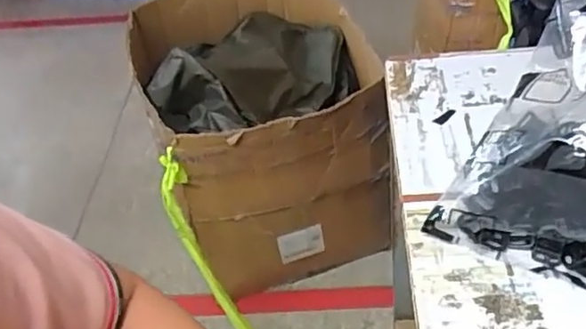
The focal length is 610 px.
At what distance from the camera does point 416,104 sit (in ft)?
2.43

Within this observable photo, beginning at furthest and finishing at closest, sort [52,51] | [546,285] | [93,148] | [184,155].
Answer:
[52,51] > [93,148] > [184,155] > [546,285]

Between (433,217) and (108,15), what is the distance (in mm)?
2017

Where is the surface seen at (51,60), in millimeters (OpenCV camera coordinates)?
(-785, -341, 2055)

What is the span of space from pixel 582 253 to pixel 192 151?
72.5 centimetres

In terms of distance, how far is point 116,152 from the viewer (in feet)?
5.94

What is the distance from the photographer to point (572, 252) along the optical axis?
21.72 inches

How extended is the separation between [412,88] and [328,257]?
0.72 m

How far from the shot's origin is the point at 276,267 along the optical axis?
4.506ft

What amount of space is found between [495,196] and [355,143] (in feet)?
1.92

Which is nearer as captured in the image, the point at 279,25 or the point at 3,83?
the point at 279,25

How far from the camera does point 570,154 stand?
0.51 metres

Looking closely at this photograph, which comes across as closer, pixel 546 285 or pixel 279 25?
pixel 546 285

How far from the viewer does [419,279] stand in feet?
1.84

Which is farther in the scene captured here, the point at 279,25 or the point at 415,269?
the point at 279,25

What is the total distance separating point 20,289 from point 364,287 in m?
1.19

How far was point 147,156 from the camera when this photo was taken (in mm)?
1796

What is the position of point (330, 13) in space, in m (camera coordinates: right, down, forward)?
(0.087, -0.343, 1.388)

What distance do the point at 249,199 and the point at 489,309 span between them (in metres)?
0.72

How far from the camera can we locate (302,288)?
148.1 cm

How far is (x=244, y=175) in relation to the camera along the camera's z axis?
3.794 ft

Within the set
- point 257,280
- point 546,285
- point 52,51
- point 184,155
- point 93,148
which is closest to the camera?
point 546,285

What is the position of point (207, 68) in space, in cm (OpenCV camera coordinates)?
(-15.4, -17.4, 112.7)
